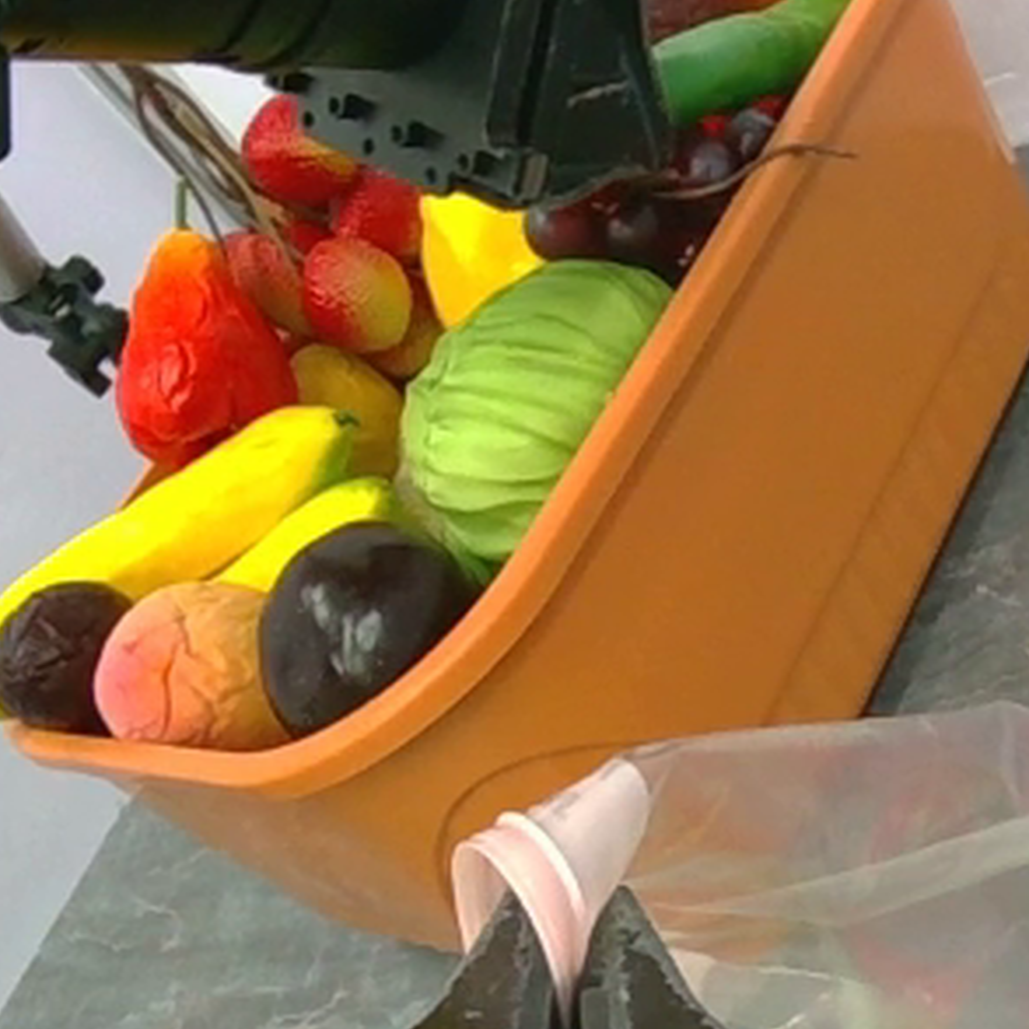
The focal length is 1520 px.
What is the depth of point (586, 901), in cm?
13.2
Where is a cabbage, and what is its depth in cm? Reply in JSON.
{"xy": [512, 386], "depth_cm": 39.4}
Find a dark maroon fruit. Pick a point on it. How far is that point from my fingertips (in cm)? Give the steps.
Where the fingertips would meet: pixel (567, 914), depth ≈ 15.0 cm
Dark maroon fruit: pixel (40, 666), depth ≈ 47.1 cm
Forward = object depth − fingertip depth = 47.1 − 15.0 = 32.1 cm
Right of the fingertips ≈ -16.8 cm
Down from the fingertips ≈ -4.1 cm
Distance = √(forward² + right² + down²) = √(32.1² + (-16.8)² + (-4.1)²) = 36.5 cm
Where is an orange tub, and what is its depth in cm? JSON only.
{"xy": [708, 582], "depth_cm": 41.6}
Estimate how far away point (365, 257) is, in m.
0.508
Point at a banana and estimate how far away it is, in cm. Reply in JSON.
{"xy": [162, 544], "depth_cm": 50.1}
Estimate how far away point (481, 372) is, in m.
0.399
